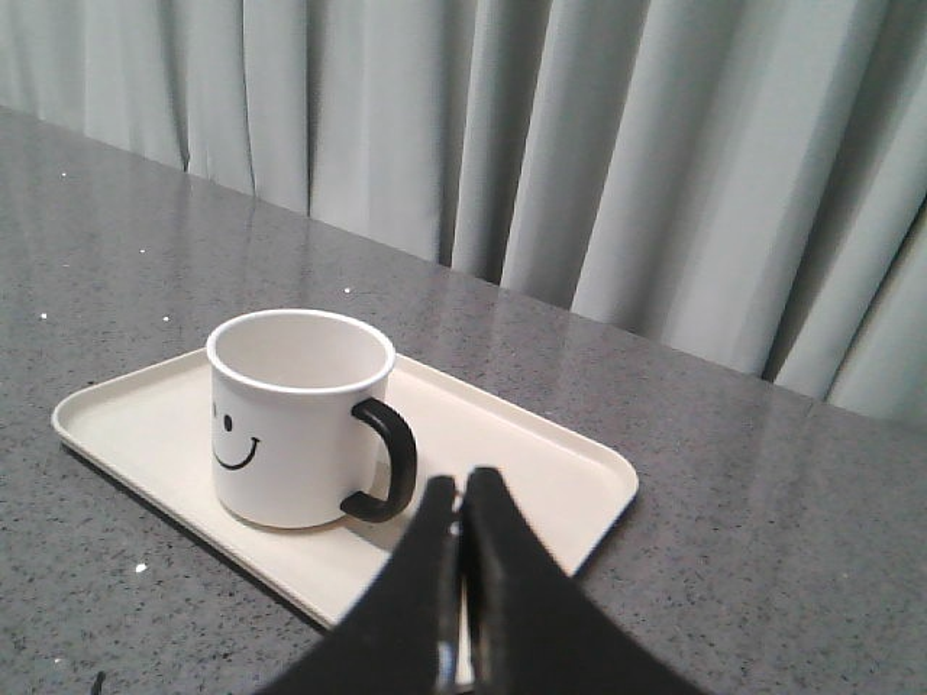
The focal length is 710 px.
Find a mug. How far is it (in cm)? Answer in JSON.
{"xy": [300, 413], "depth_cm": 32.6}
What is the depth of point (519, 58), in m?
0.695
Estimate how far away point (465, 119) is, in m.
0.737
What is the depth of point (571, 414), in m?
0.520
